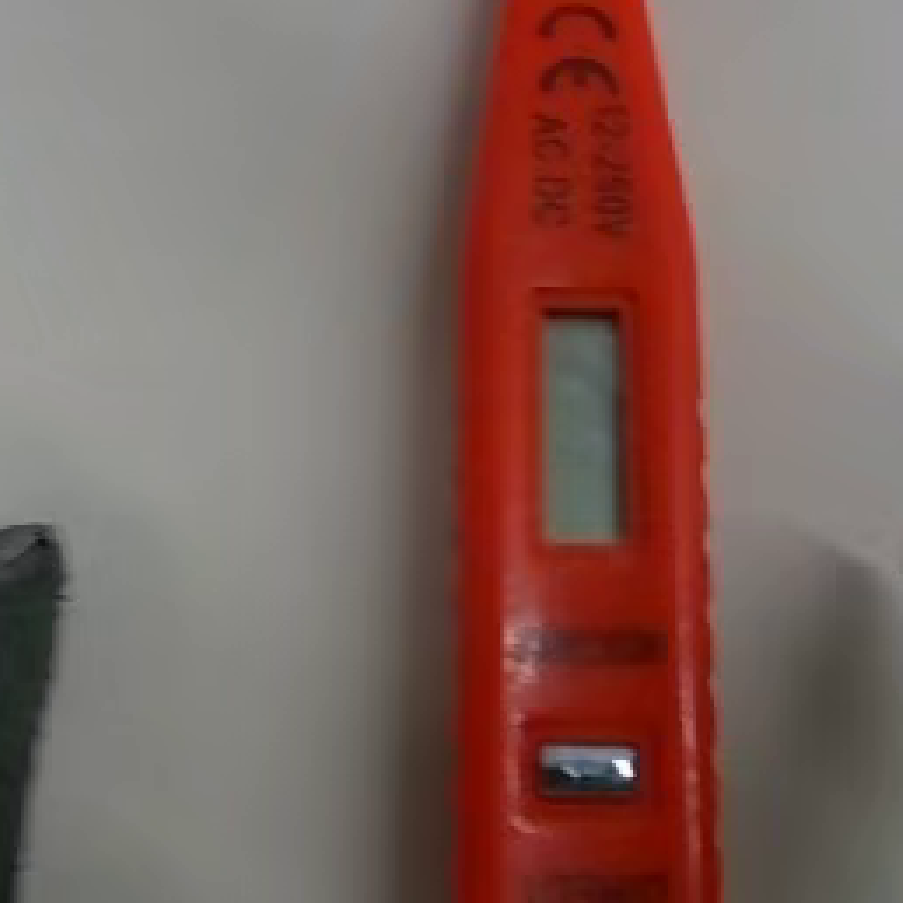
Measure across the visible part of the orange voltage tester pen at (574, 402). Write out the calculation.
True size: about 1.6 cm
Endpoints: (463, 402), (698, 402)
Apparent size = 698 - 463 = 235 px
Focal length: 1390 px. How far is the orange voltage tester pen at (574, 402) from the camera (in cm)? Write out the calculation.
Distance = focal length * true size / apparent size = 1390 * 1.6 / 235 = 9.5 cm
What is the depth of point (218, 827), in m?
0.09
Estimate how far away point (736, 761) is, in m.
0.10
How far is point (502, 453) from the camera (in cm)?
9.5
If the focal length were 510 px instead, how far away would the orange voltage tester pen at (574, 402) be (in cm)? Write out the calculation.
Distance = focal length * true size / apparent size = 510 * 1.6 / 235 = 3.5 cm
